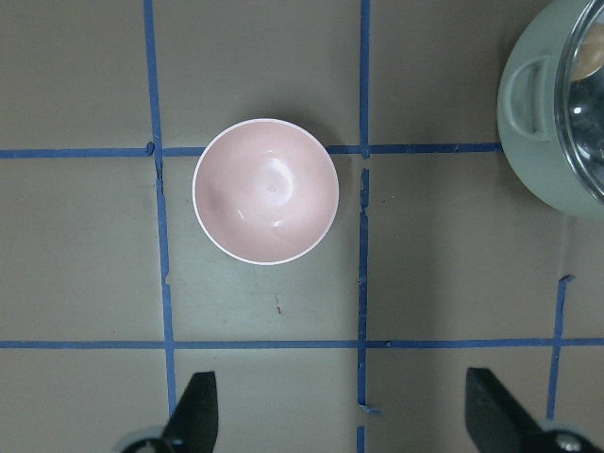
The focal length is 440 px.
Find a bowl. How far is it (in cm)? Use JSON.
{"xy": [267, 192], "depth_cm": 50.4}
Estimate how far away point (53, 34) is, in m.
0.484
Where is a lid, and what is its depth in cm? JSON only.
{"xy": [586, 61], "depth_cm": 42.3}
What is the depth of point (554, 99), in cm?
36.8
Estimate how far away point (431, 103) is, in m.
0.491
